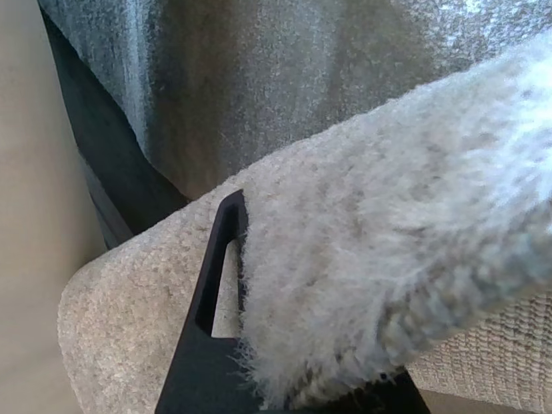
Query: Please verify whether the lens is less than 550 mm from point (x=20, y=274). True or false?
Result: true
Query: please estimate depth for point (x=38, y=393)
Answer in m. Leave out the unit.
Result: 0.326
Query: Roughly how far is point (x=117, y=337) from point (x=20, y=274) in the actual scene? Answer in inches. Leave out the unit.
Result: 3.6
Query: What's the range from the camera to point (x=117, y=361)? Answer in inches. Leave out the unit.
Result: 7.1
